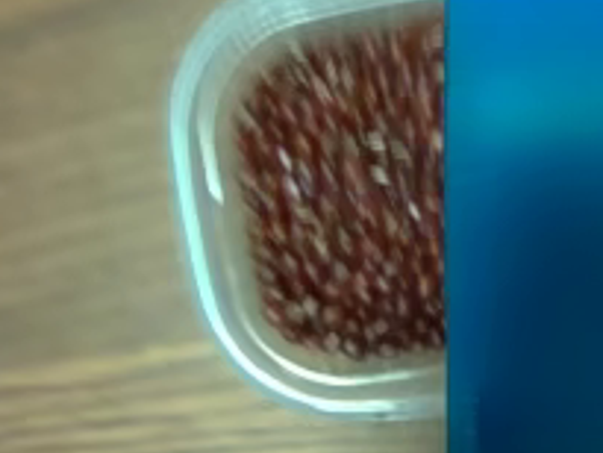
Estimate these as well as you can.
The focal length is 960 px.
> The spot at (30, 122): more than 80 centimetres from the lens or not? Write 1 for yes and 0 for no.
0
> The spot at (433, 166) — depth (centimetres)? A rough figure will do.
27 centimetres, roughly.
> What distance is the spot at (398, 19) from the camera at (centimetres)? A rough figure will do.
Depth: 26 centimetres.
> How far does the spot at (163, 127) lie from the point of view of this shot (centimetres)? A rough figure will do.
32 centimetres, roughly.
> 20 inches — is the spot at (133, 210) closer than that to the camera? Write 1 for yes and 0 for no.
1
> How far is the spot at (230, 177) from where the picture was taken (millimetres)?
The camera is 261 millimetres from the spot at (230, 177).
